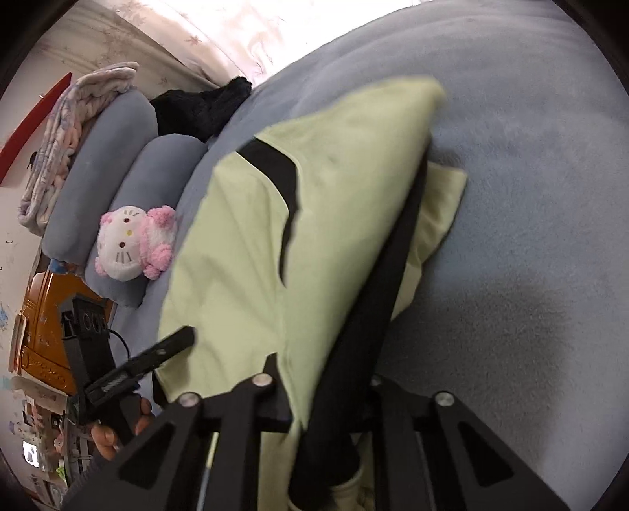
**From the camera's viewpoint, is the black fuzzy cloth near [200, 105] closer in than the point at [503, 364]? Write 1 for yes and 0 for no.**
0

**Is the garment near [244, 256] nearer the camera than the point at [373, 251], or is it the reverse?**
the point at [373, 251]

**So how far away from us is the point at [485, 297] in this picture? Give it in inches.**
3.6 in

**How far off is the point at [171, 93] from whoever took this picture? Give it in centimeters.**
64.0 cm

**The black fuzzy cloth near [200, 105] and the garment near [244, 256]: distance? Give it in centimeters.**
89.5 cm

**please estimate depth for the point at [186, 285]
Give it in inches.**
8.3 in

